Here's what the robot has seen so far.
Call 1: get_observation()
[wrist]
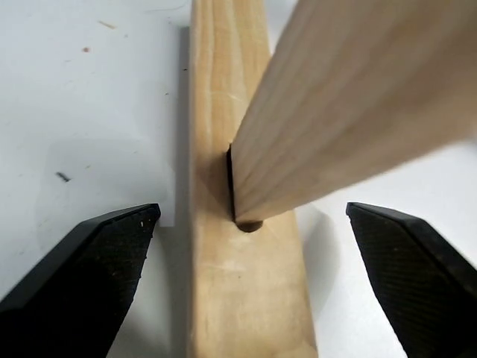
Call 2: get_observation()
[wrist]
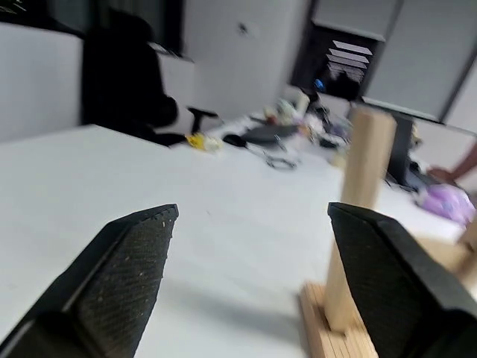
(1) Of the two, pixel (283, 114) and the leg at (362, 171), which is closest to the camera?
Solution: leg at (362, 171)
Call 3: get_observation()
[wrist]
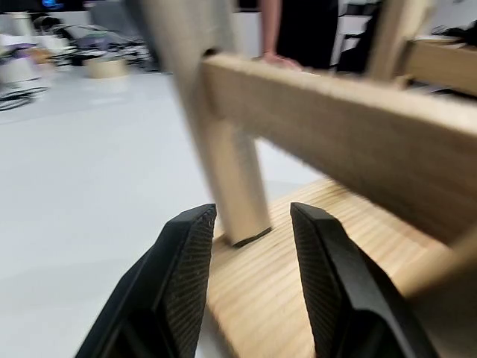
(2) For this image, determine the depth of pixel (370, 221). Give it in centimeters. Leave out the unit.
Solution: 20.7
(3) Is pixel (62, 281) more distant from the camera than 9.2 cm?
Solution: Yes.
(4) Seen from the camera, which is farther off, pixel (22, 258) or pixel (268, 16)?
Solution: pixel (268, 16)
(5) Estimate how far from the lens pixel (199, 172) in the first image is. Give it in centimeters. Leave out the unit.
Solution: 8.0
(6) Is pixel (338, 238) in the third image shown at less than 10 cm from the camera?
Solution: Yes.
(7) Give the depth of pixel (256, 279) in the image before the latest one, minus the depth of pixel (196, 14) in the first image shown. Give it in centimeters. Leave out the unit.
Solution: 19.4
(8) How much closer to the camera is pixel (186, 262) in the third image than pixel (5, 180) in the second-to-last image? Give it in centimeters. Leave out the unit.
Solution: 29.7
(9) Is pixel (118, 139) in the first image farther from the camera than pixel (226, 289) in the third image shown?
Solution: No.
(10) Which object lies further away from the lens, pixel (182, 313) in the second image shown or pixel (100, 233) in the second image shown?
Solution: pixel (182, 313) in the second image shown
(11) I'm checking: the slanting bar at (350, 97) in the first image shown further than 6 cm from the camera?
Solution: No.
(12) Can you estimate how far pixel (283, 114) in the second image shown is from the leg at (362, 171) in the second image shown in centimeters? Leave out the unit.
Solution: 97.9
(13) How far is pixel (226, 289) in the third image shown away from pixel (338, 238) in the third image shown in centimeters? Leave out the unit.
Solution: 10.1
